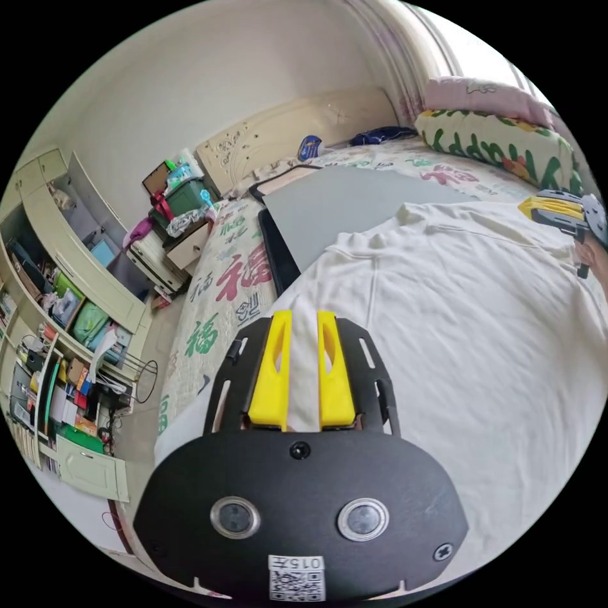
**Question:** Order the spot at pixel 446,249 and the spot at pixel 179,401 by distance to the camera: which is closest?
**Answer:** Of the spot at pixel 446,249 and the spot at pixel 179,401, the lower depth value goes to the spot at pixel 446,249.

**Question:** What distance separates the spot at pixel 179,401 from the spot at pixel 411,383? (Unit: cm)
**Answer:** The Euclidean distance from the spot at pixel 179,401 to the spot at pixel 411,383 measures 49.8cm.

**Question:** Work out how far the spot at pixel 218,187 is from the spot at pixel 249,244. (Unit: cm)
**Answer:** The spot at pixel 218,187 and the spot at pixel 249,244 are 185.0cm apart.

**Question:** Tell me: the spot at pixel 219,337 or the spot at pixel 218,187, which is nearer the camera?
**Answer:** For the spot at pixel 219,337 versus the spot at pixel 218,187, closer to the camera is the spot at pixel 219,337.

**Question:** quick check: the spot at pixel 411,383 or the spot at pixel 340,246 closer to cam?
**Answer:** Looking at the spot at pixel 411,383 and the spot at pixel 340,246, what sits nearer the lens is the spot at pixel 411,383.

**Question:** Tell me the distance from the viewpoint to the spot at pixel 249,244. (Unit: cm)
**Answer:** The spot at pixel 249,244 is at a depth of 71.8cm.

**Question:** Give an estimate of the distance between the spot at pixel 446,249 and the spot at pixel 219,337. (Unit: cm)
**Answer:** The direct distance between the spot at pixel 446,249 and the spot at pixel 219,337 works out to 55.4cm.

